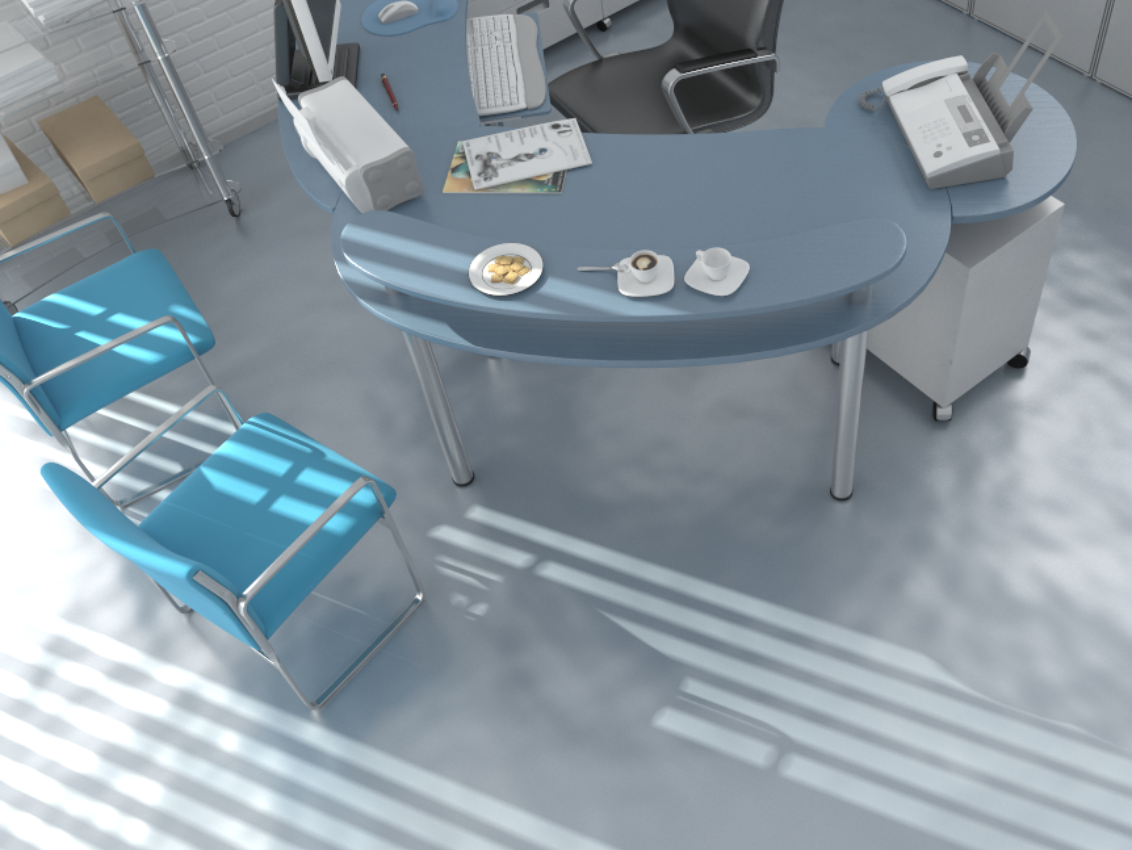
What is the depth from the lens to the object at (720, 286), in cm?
244.1
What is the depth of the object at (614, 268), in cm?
247.2
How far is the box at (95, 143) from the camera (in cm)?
376.2
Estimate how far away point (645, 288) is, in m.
2.441
